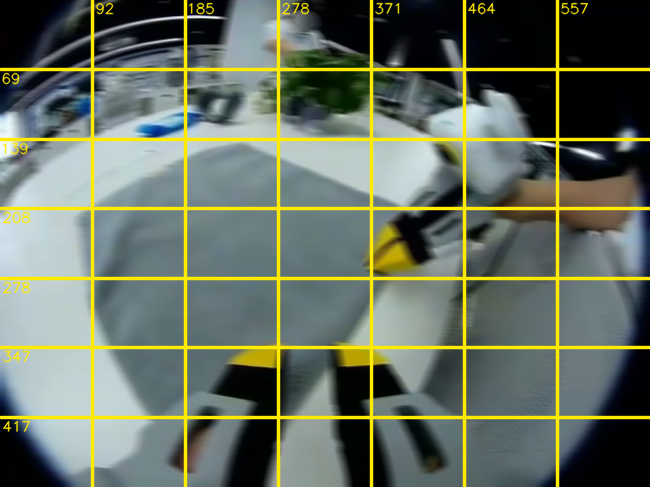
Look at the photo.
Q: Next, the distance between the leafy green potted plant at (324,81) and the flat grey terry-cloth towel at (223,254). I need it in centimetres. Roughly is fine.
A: approx. 60 cm
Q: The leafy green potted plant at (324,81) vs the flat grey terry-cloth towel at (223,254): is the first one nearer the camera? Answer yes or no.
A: no
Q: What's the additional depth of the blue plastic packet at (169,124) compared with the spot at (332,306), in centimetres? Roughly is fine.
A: approx. 23 cm
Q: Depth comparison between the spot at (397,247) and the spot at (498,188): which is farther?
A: the spot at (397,247)
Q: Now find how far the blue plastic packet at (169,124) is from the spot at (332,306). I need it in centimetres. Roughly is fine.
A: approx. 62 cm
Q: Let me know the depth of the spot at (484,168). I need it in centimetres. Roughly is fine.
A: approx. 11 cm
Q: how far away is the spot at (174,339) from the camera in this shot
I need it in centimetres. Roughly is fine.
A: approx. 12 cm
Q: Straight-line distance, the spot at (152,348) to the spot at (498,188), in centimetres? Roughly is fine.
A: approx. 28 cm
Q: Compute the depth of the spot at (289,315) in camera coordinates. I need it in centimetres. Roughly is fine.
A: approx. 16 cm
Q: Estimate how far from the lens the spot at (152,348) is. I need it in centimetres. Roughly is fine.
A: approx. 11 cm
